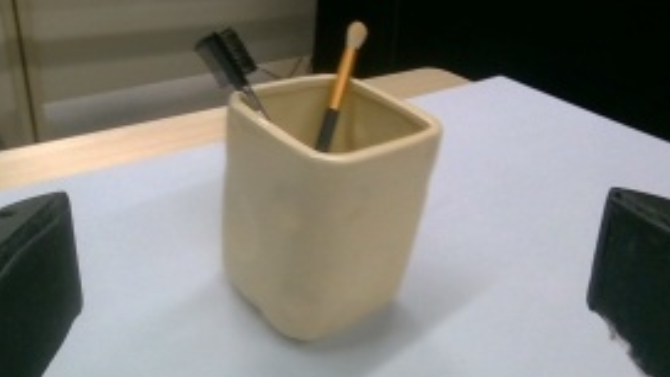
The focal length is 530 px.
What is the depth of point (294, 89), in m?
0.279
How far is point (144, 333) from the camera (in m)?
0.261
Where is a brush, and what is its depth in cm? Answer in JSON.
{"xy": [355, 33], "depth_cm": 28.4}
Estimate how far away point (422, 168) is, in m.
0.241
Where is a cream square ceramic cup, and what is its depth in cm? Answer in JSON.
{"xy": [321, 208], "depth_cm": 21.9}
